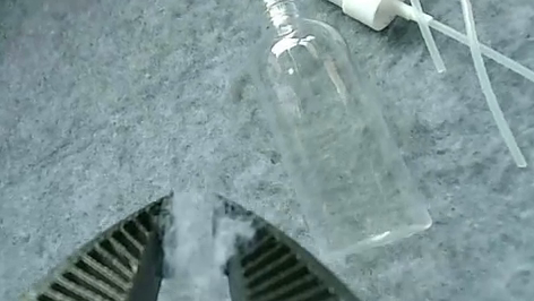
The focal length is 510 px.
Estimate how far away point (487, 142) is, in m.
0.187
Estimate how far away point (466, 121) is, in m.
0.191
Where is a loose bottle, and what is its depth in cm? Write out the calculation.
Location: (333, 140)
Edges: (275, 139), (378, 101)
Apparent size = √((378 - 275)² + (139 - 101)²) = 110 px
True size ≈ 4.5 cm
Distance = focal length × true size / apparent size = 510 × 4.5 / 110 = 20.9 cm
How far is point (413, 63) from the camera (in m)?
0.203
